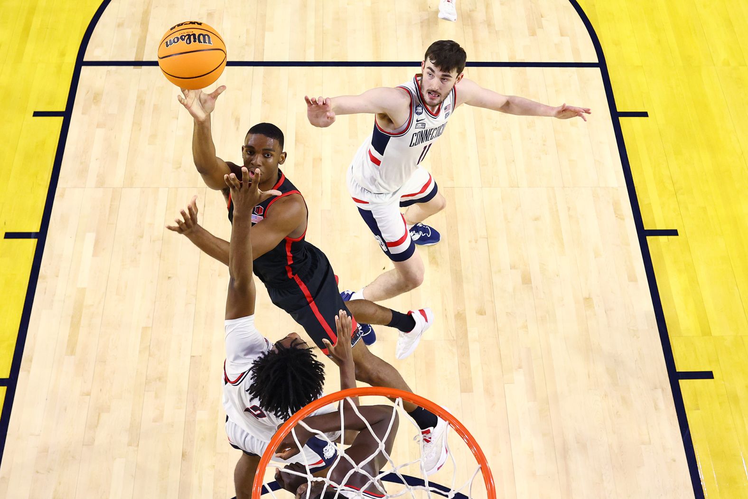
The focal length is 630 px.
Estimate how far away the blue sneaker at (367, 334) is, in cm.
422.3
